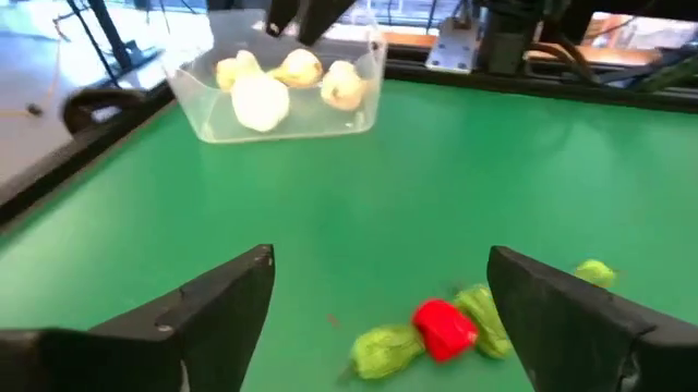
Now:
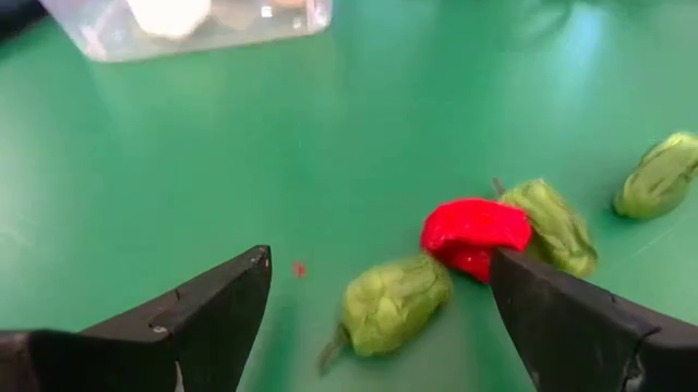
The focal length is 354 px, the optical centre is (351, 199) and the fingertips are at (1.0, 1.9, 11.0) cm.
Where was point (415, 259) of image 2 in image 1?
[403, 325]
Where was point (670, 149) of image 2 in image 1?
[585, 270]
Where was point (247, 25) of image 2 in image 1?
[314, 122]
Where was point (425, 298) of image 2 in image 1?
[406, 352]
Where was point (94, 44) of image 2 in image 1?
[205, 126]
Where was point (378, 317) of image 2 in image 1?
[374, 357]
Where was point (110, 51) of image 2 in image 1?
[216, 134]
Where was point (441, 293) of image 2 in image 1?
[416, 352]
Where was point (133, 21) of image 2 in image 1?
[234, 115]
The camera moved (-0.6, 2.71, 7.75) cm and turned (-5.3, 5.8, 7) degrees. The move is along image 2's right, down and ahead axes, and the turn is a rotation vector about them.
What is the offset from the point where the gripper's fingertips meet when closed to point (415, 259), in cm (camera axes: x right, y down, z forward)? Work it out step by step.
In image 1: (403, 325)
Lens distortion: small
Without the rotation = (403, 325) rotated by (5.3, -5.8, -7) degrees = (378, 283)
Shift in x = 378 - 415 = -37 px
Pixels from centre = 378 - 351 = 27 px
Depth = (focal length * move right - pixels from centre * move ahead) / shift = (354 * (-0.6) - 27 * 7.75) / (-37) = (-212.4 - 209.25) / (-37) = -421.65 / (-37) = 11.4 cm
Right of the camera = (x - centre x) * depth / focal length = (415 - 351) * 11.4 / 354 = 2.1 cm
Down from the camera = (y - centre y) * depth / focal length = (259 - 199) * 11.4 / 354 = 1.9 cm
From the fingertips = (right, down, depth) - fingertips = (2.1, 1.9, 11.4) - (1.0, 1.9, 11.0) = (1.1, 0.0, 0.4) cm
Would closing now pinch that exact spot? yes
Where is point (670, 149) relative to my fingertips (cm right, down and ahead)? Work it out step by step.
In image 1: (585, 270)
Lens distortion: small
Without the rotation = (585, 270) rotated by (5.3, -5.8, -7) degrees = (539, 209)
Shift in x = 539 - 670 = -131 px
Pixels from centre = 539 - 351 = 188 px
Depth = (focal length * move right - pixels from centre * move ahead) / shift = (354 * (-0.6) - 188 * 7.75) / (-131) = (-212.4 - 1457) / (-131) = -1669.4 / (-131) = 12.7 cm
Right of the camera ~ 11.6 cm
Down from the camera ~ -1.8 cm
From the fingertips = (right, down, depth) - fingertips = (11.6, -1.8, 12.7) - (1.0, 1.9, 11.0) = (10.6, -3.7, 1.7) cm
Would closing now pinch that exact spot? no
